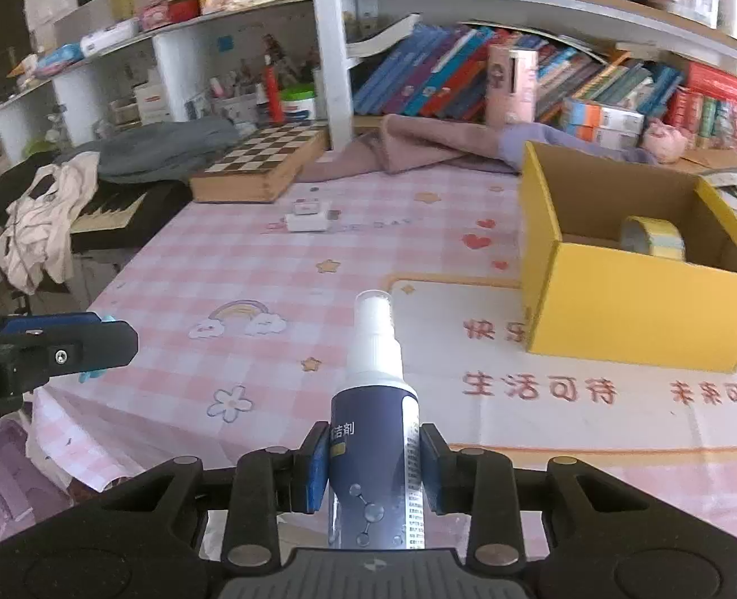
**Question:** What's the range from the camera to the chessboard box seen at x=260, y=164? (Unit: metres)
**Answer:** 0.617 m

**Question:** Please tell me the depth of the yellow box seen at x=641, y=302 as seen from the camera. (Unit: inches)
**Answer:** 11.4 in

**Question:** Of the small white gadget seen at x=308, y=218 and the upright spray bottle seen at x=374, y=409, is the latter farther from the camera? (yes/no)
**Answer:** no

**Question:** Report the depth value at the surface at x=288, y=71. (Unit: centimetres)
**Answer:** 85.4 cm

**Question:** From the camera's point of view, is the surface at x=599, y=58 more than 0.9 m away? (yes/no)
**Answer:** no

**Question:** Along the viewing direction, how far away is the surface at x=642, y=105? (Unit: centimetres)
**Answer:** 63.1 cm

